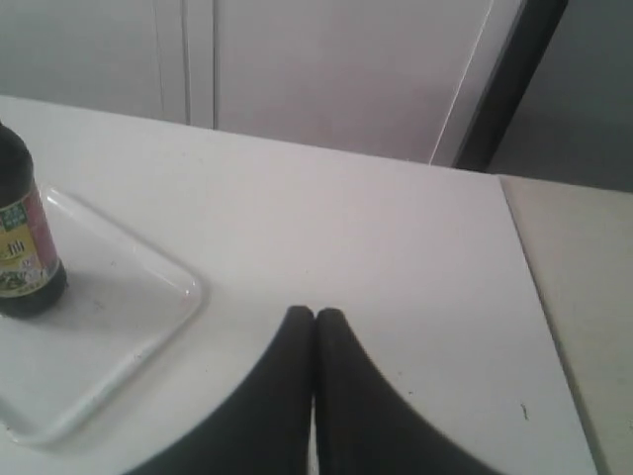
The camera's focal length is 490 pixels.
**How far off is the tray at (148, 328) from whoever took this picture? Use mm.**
451 mm

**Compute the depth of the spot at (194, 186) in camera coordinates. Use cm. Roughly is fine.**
60 cm

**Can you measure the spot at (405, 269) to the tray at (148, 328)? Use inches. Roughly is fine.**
11 in

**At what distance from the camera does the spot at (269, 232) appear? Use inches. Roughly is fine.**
22 in

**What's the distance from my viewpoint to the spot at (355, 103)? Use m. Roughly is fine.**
1.11 m

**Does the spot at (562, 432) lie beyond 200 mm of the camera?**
yes

